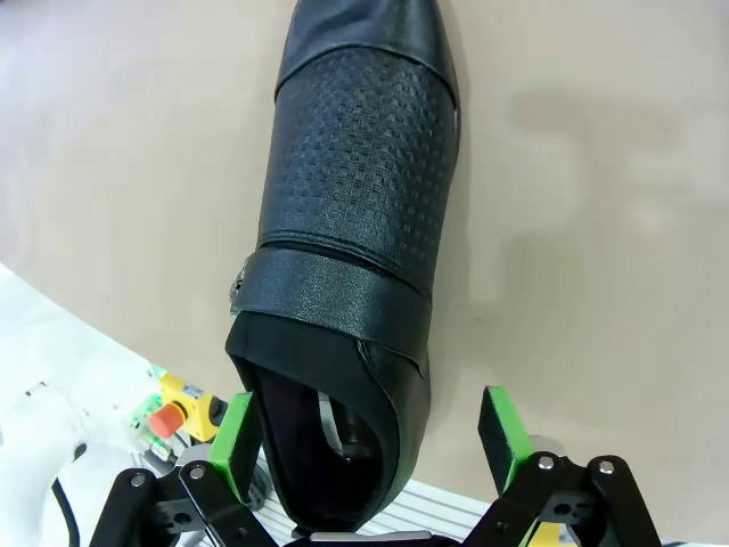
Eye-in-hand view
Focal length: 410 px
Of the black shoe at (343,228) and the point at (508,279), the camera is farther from the point at (508,279).
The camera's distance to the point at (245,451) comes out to 11.5 cm.
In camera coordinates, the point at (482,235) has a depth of 18.8 cm.
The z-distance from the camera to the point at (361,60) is 13.8 cm.
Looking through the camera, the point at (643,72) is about 13.2 cm away.
